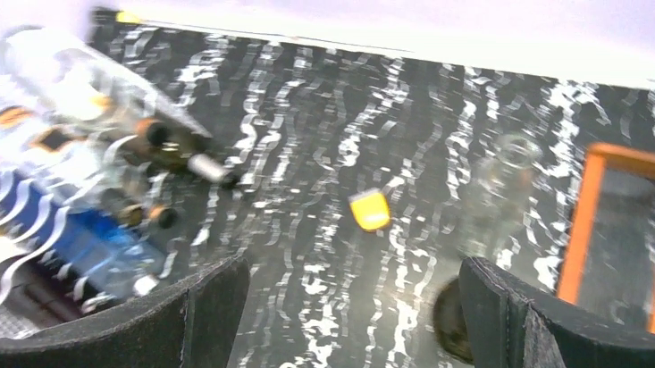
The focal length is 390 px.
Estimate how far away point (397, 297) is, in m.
0.508
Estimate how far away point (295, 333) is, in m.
0.513
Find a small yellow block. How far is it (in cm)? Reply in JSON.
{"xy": [370, 209], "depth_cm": 52.7}
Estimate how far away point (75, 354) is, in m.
0.061
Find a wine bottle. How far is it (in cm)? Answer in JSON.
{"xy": [99, 98], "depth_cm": 53.0}
